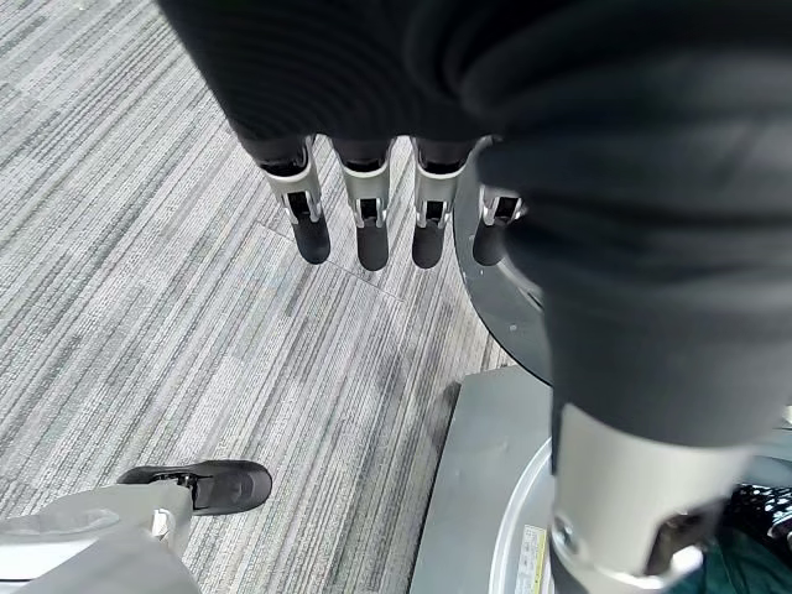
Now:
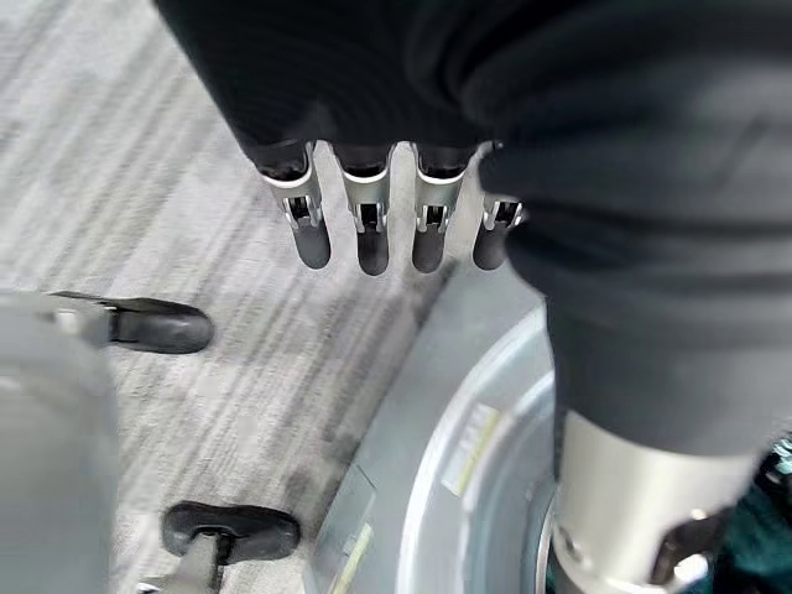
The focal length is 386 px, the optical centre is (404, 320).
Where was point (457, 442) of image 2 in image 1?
[517, 567]
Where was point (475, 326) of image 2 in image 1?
[499, 446]
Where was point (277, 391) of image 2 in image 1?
[321, 546]
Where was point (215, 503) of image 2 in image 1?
out of view
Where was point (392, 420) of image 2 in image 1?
[439, 554]
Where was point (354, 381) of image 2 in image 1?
[390, 519]
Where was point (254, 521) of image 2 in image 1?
out of view
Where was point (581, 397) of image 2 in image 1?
on the gripper
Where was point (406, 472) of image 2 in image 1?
out of view
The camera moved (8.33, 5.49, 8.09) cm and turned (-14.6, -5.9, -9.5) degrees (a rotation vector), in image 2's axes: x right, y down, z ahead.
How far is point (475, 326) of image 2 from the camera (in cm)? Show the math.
In image 1: (499, 446)
Lens distortion: small
With the camera's turn undone = (499, 446) rotated by (14.6, 5.9, 9.5) degrees = (522, 362)
Disparity in x = 522 - 475 = 47 px
Pixels from centre = 522 - 404 = 118 px
Depth = (focal length * move right - pixels from centre * move ahead) / disparity = (386 * 8.33 - 118 * 8.09) / 47 = (3215.38 - 954.62) / 47 = 2260.76 / 47 = 48.1 cm
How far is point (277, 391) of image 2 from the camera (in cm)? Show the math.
In image 1: (321, 546)
Lens distortion: small
With the camera's turn undone = (321, 546) rotated by (14.6, 5.9, 9.5) degrees = (344, 415)
Disparity in x = 344 - 277 = 67 px
Pixels from centre = 344 - 404 = -60 px
Depth = (focal length * move right - pixels from centre * move ahead) / disparity = (386 * 8.33 - (-60) * 8.09) / 67 = (3215.38 - (-485.4)) / 67 = 3700.78 / 67 = 55.2 cm
